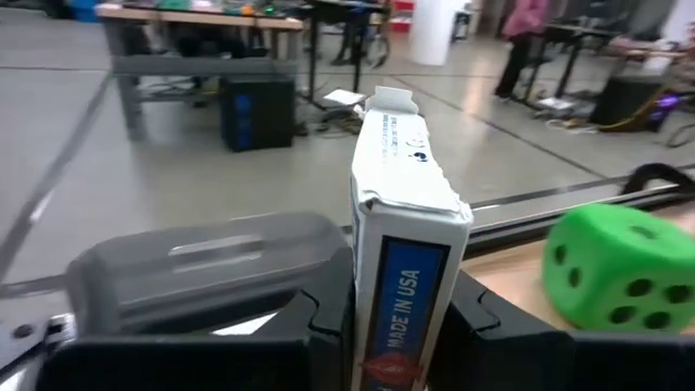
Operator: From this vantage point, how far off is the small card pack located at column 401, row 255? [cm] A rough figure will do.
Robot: Roughly 6 centimeters
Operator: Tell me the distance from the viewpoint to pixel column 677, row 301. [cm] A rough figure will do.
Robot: Roughly 24 centimeters
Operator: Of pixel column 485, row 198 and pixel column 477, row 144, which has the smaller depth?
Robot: Pixel column 485, row 198
